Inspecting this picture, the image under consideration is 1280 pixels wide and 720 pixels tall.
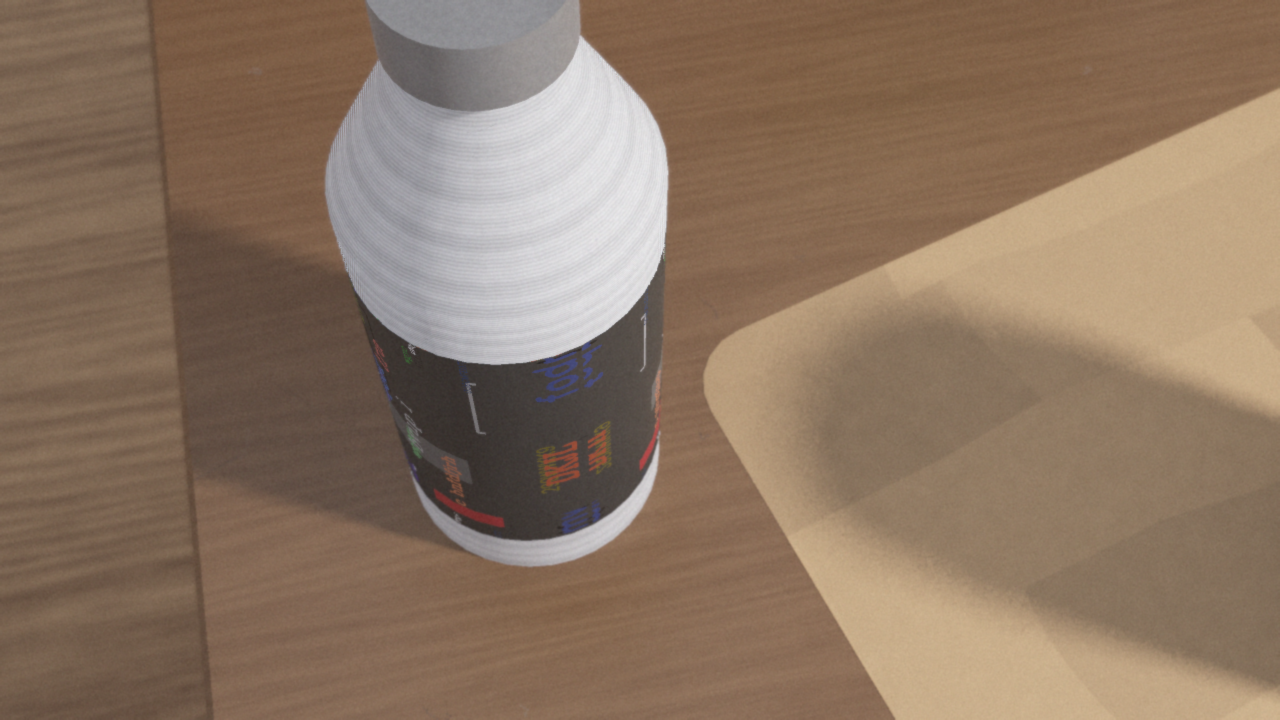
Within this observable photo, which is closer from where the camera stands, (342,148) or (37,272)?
(342,148)

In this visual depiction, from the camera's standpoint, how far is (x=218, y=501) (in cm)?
33.1

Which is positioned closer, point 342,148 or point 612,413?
point 342,148

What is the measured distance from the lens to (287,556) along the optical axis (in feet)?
1.065

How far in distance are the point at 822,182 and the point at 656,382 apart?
0.106 metres

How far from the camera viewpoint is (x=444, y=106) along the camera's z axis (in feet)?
0.677

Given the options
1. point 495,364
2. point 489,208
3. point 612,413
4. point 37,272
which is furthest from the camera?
point 37,272

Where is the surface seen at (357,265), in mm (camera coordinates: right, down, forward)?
(-45, -15, 235)

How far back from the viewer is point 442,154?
21.5 centimetres

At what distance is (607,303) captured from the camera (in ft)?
0.785

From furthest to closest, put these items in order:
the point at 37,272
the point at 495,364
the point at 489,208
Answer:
the point at 37,272, the point at 495,364, the point at 489,208

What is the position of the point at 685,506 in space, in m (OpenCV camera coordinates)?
(0.010, 0.033, 0.331)

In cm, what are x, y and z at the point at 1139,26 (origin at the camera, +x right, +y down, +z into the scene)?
(13.6, -9.1, 40.0)

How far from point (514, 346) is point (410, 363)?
0.079 ft

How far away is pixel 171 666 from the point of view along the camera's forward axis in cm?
101.7

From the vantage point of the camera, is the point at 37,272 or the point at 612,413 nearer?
the point at 612,413

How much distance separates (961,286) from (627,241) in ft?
0.490

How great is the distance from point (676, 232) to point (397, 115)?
15.7 centimetres

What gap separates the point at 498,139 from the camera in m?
0.213

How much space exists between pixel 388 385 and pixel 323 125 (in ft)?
0.429

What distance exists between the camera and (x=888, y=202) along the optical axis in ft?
1.219

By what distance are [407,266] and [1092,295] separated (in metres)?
0.196

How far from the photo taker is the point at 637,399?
11.05 inches
